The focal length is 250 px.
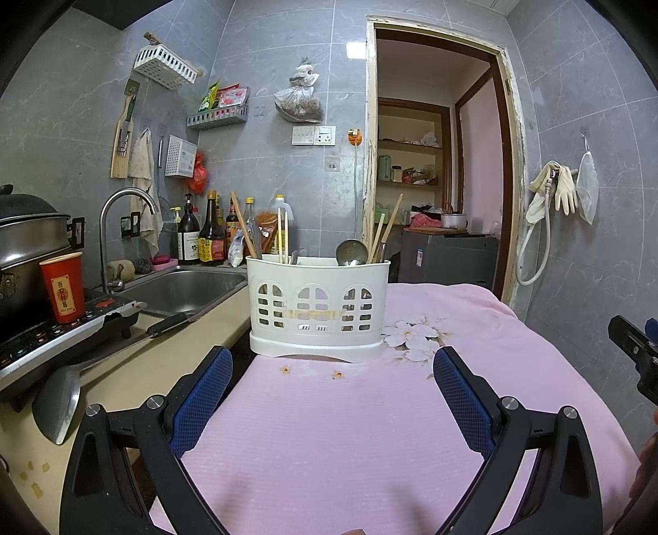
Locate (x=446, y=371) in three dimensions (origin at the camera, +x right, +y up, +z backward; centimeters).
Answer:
(5.0, -4.0, -9.5)

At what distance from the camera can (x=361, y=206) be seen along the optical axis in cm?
94.6

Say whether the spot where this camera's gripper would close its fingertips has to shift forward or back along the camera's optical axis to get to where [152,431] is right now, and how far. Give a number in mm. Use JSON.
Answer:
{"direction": "back", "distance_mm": 82}

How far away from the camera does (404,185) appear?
6.976 feet

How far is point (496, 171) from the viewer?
4.142 feet

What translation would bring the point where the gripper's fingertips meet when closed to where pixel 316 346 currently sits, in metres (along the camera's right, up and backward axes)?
(-0.018, -0.052, -0.182)

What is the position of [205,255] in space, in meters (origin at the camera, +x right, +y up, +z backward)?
(-0.439, 0.079, -0.807)

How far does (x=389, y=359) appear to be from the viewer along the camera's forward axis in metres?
0.318

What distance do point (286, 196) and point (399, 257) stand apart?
114.1cm

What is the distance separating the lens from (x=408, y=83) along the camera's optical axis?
1773mm

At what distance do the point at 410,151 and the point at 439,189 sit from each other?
0.444 metres

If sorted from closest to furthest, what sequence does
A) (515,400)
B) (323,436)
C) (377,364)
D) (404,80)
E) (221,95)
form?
1. (515,400)
2. (323,436)
3. (377,364)
4. (221,95)
5. (404,80)

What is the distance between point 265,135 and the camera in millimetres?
897

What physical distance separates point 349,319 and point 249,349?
175 mm

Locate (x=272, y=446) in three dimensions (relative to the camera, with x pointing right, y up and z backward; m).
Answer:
(-0.048, -0.141, -0.173)

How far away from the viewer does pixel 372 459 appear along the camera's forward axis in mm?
163

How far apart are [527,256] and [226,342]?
3.986 feet

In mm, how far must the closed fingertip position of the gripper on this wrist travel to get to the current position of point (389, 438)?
131

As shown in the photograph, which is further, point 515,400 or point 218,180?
point 218,180

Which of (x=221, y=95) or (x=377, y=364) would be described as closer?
(x=377, y=364)

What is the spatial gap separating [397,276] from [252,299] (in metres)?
1.644

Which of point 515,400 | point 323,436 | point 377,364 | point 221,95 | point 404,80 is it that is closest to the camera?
point 515,400

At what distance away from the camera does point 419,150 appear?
203.4cm

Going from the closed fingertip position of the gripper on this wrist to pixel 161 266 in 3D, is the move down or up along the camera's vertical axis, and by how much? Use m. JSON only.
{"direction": "up", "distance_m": 0.074}

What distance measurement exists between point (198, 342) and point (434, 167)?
7.844ft

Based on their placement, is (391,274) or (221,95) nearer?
(221,95)

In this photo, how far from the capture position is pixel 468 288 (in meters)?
0.607
